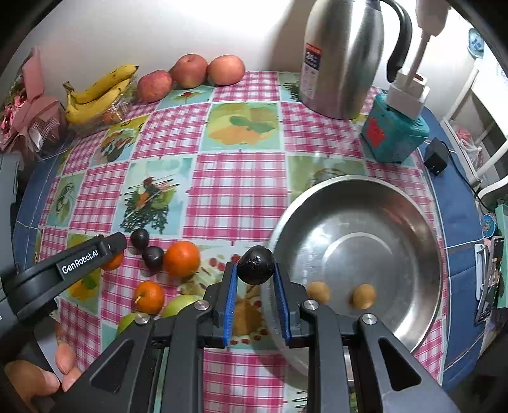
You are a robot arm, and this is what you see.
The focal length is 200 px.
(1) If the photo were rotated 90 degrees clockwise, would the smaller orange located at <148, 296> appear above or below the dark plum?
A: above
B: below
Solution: A
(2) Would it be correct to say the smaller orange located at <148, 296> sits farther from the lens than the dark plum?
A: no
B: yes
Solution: B
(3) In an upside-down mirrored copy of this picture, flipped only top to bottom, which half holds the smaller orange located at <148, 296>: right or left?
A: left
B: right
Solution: A
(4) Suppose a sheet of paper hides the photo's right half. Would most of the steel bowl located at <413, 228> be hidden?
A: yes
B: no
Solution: A
